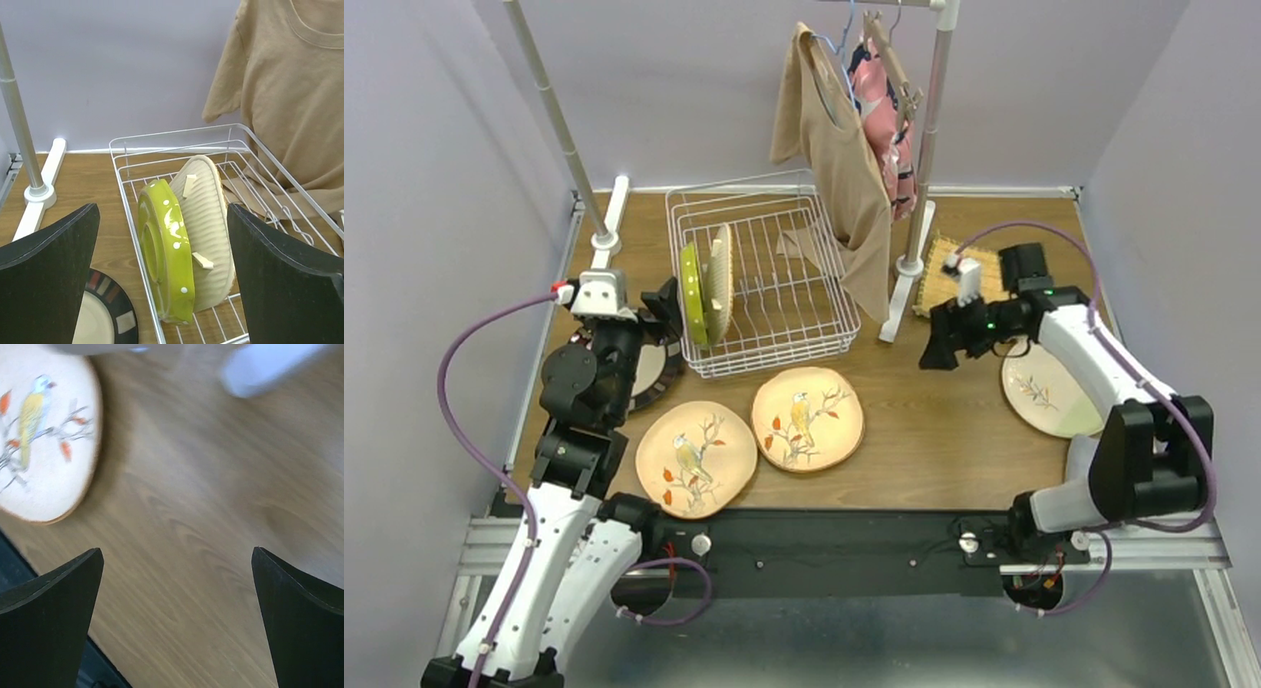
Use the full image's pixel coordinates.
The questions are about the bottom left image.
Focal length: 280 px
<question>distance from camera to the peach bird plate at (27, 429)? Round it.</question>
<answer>~31 cm</answer>
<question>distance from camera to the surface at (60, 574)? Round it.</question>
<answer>~11 cm</answer>
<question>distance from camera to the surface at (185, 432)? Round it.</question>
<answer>~24 cm</answer>
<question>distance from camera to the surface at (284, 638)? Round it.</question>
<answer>~10 cm</answer>
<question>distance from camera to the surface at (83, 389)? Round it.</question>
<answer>~26 cm</answer>
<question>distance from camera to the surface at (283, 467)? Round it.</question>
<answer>~21 cm</answer>
